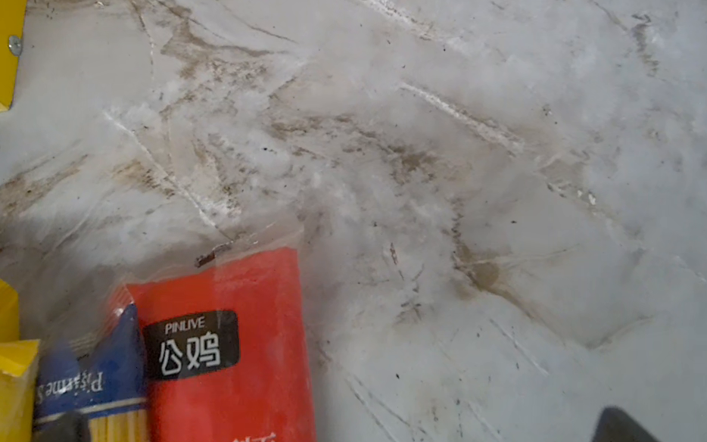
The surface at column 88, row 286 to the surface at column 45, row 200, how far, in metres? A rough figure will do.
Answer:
Straight line: 0.05 m.
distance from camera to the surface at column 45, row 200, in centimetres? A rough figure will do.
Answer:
Roughly 25 cm from the viewpoint.
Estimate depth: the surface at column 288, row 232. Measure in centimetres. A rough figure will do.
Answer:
25 cm or so.
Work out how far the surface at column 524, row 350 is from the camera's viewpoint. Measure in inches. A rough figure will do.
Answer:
About 9 in.
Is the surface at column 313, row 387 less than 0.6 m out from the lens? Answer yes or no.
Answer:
yes
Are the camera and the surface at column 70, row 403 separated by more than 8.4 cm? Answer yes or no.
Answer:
yes
